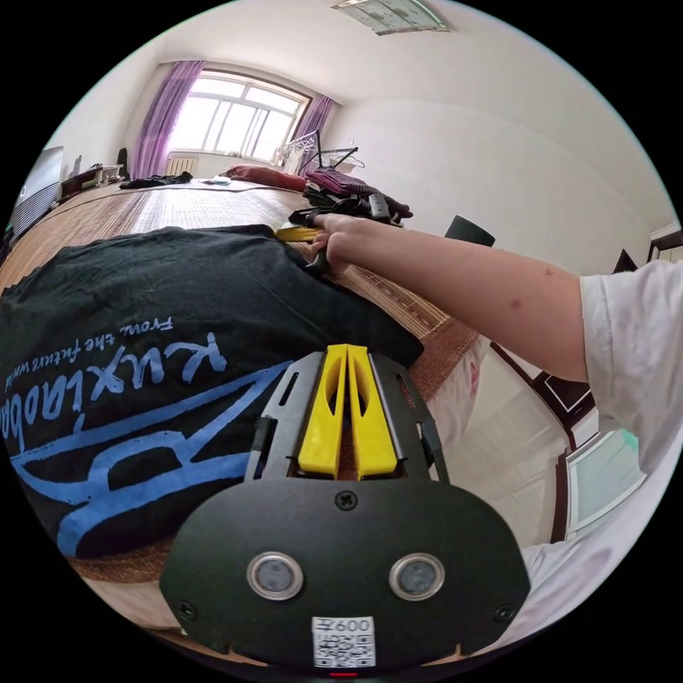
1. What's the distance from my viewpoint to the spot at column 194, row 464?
About 3.9 in.
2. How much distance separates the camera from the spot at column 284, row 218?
About 25.7 in.
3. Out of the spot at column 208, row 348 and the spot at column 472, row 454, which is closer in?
The spot at column 208, row 348.
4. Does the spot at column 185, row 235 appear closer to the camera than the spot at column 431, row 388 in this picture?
No.
